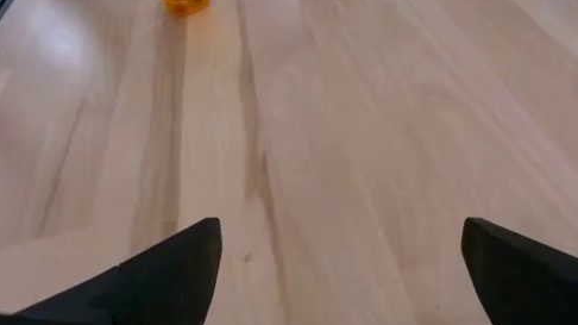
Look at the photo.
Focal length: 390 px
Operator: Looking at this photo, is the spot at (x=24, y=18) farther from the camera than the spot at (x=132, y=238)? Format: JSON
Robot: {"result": true}
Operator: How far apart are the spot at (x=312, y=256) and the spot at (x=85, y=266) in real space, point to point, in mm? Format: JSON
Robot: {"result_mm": 107}
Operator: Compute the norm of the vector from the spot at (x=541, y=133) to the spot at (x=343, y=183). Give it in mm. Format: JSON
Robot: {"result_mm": 103}
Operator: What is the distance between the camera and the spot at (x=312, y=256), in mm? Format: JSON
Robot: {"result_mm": 166}
